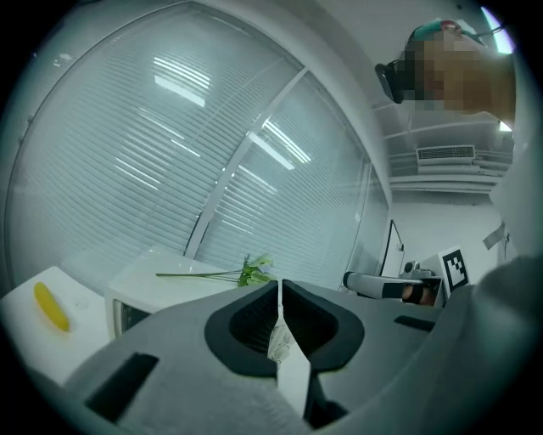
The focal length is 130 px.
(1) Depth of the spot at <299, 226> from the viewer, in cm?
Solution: Approximately 54.4cm.
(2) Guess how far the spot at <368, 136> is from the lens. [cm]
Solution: Approximately 86.4cm.
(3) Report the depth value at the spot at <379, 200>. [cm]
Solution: Approximately 113.7cm.
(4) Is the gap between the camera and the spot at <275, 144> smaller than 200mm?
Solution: No.
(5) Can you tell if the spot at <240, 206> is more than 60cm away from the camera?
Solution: No.
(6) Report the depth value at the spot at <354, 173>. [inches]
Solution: Approximately 30.8in.
